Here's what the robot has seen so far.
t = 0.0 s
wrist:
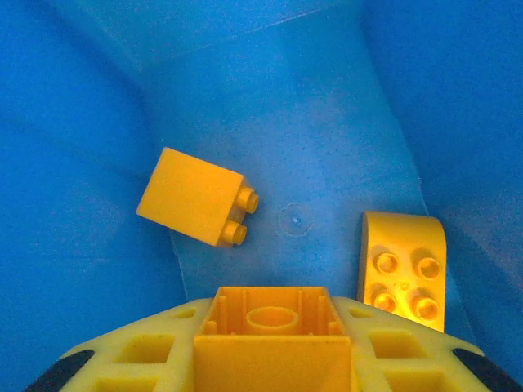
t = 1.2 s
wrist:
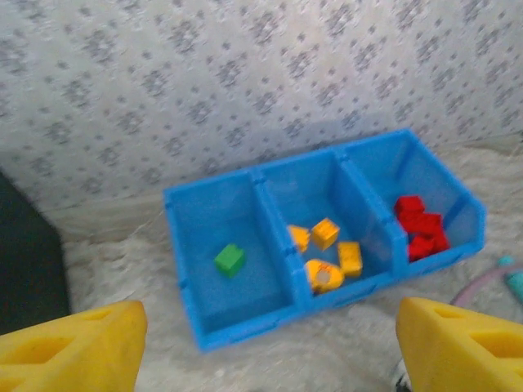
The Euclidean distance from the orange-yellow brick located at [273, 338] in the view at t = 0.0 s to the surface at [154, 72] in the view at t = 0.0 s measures 16.4 centimetres.
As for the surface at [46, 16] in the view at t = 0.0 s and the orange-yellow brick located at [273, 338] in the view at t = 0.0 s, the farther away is the surface at [46, 16] in the view at t = 0.0 s.
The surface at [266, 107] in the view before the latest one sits 17.1 centimetres from the camera.
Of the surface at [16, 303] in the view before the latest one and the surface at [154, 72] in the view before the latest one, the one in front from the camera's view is the surface at [16, 303] in the view before the latest one.
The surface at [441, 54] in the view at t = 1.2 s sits 56.7 centimetres from the camera.
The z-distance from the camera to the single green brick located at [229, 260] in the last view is 51.7 centimetres.
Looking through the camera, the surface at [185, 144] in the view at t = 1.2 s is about 59.7 centimetres away.
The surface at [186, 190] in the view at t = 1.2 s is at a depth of 51.4 centimetres.
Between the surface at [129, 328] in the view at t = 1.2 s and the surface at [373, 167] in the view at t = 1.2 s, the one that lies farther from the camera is the surface at [373, 167] in the view at t = 1.2 s.
